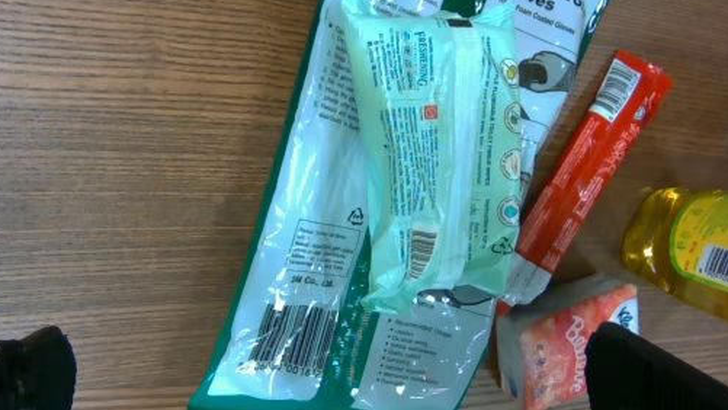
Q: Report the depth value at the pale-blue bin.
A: No pale-blue bin visible.
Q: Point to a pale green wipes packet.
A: (435, 157)
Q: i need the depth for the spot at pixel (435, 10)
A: 20.2 cm.
